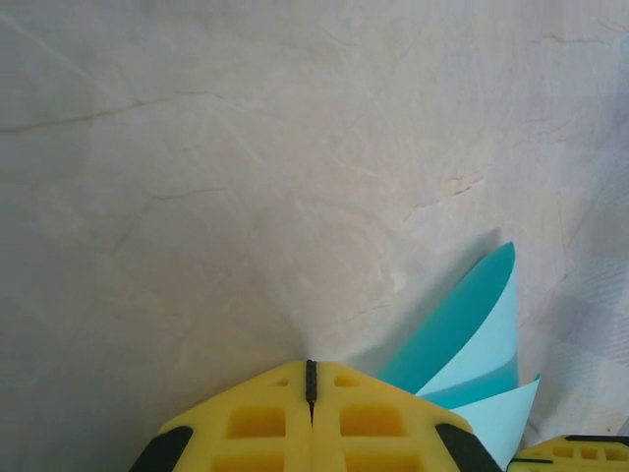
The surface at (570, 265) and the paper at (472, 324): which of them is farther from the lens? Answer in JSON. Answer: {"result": "surface at (570, 265)"}
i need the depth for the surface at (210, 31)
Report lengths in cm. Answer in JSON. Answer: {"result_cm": 6.1}
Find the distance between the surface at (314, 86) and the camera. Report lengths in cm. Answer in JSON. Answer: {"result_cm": 7.5}
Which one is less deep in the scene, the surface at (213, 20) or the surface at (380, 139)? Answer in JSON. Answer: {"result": "surface at (213, 20)"}
